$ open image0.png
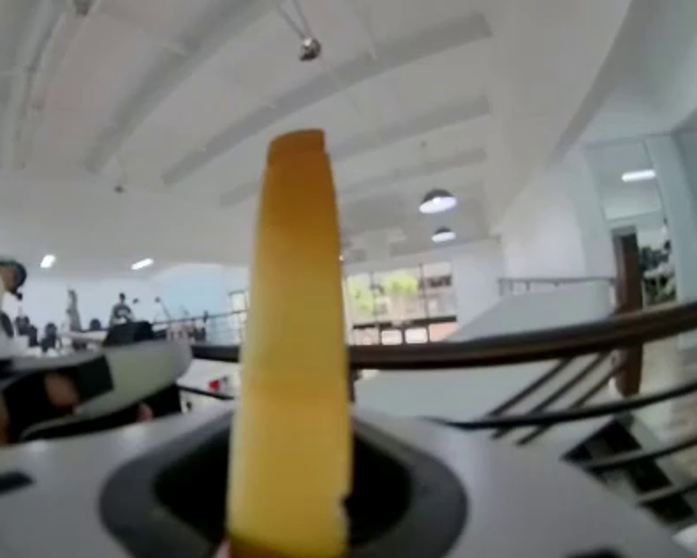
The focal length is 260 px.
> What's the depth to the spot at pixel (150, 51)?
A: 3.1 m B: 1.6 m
B
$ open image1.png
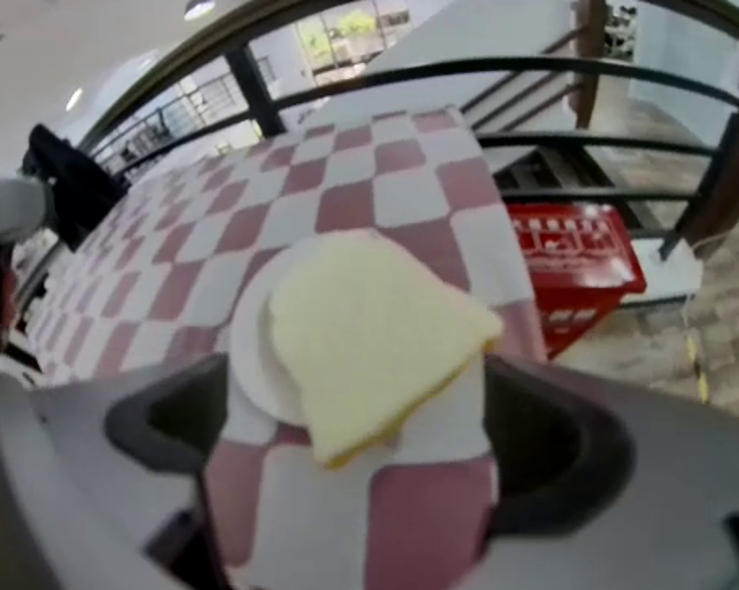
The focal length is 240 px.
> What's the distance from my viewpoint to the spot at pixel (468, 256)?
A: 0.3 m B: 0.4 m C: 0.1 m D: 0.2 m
D
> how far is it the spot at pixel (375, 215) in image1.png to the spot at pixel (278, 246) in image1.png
0.1 m
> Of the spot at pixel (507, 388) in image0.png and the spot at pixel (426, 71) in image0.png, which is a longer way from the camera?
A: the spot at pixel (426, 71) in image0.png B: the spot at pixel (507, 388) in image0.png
A
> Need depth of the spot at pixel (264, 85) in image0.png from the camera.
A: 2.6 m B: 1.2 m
A
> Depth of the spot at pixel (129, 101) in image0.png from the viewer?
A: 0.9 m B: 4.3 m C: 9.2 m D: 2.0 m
D
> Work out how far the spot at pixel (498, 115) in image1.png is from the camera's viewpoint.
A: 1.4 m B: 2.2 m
A
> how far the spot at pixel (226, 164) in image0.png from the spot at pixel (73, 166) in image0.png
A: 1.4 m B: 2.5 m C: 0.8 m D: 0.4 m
B
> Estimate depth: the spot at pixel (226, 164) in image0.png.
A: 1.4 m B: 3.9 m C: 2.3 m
B
